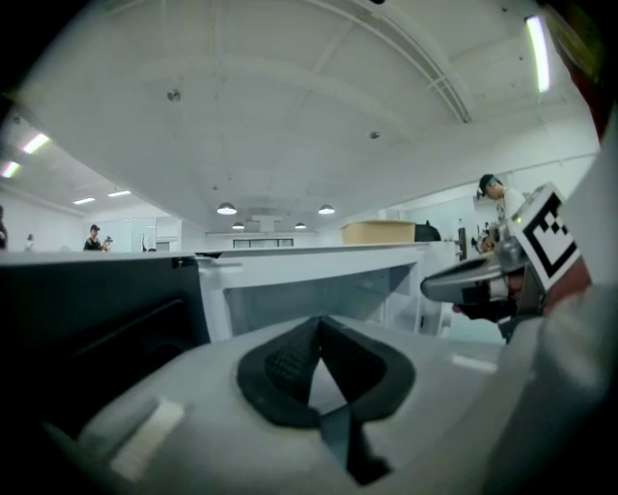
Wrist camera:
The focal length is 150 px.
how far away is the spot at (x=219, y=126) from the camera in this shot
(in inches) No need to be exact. 84 inches
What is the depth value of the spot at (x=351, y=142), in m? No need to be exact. 3.10 metres
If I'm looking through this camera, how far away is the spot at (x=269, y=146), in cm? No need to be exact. 302 centimetres
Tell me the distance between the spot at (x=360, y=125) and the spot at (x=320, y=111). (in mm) 936 millimetres
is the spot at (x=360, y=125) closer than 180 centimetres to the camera no
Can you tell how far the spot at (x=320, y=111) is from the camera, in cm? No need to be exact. 229 centimetres
